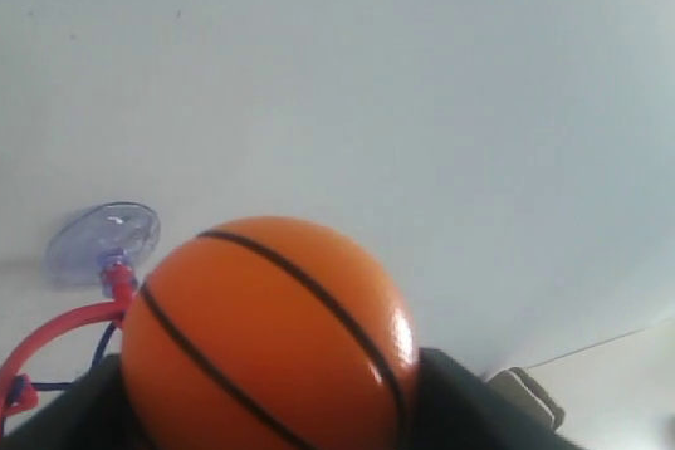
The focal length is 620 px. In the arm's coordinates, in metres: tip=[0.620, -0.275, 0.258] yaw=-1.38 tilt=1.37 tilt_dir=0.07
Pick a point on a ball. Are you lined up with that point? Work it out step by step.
Ball: at (270, 373)
Spot straight below the gripper: (278, 423)
Gap right in the picture ≈ -0.013 m
Gap up in the picture ≈ -0.009 m (as if seen from straight overhead; perspective puts the point's pixel above the landing spot)
Picture right, in the arm's axes = (cos(yaw), sin(yaw)) = (cos(-1.38), sin(-1.38)) = (0.190, -0.982)
Picture up, in the arm's axes = (-sin(yaw), cos(yaw)) = (0.982, 0.190)
Move = gap right × picture right + gap up × picture up = -0.013 × (0.190, -0.982) + (-0.009) × (0.982, 0.190) = (-0.011, 0.011) m
Target = tip + move = (0.620, -0.275) + (-0.011, 0.011) = (0.609, -0.264) m
Length of the move = √((-0.011)² + 0.011²) = 0.016 m
Lined up (within 0.02 m)? 0.016 < 0.02, so yes
